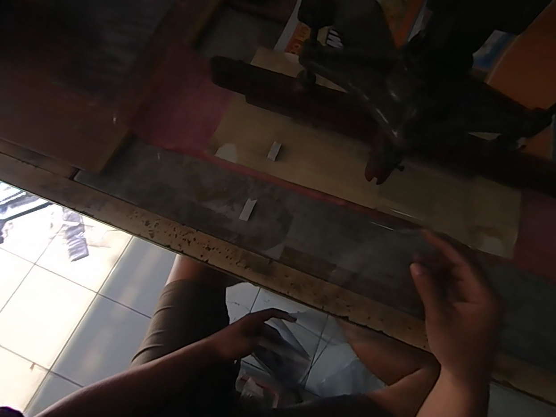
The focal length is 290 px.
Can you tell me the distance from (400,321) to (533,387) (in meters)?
0.168

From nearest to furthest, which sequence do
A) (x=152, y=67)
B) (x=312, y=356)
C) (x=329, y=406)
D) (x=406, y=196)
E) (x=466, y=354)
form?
(x=466, y=354) → (x=406, y=196) → (x=152, y=67) → (x=329, y=406) → (x=312, y=356)

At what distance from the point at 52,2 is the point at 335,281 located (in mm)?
737

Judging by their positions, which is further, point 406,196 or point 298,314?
point 298,314

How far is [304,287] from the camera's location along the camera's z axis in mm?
372

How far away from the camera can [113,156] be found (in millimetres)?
417

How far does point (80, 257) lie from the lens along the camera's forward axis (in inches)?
50.06

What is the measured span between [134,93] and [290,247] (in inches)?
13.22

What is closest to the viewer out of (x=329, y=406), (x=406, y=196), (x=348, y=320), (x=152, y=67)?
(x=348, y=320)

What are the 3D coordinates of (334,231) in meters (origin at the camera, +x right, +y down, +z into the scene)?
(0.076, 0.032, 0.393)

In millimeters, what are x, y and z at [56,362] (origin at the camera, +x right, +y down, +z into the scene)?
(-860, 597, 1124)

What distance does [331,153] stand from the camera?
0.437m

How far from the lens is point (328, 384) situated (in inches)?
43.49

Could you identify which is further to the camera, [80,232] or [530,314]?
[80,232]

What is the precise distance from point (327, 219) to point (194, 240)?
181 mm

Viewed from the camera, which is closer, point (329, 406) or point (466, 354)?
point (466, 354)

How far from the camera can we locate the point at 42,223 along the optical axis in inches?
52.40

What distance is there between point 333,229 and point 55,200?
1.263ft

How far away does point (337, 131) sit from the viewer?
452 mm

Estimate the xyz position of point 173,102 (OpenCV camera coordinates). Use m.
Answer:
(-0.163, -0.165, 0.453)

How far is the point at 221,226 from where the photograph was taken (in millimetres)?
387

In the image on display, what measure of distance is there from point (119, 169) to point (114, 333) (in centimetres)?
103.1

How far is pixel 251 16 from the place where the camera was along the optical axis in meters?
0.549
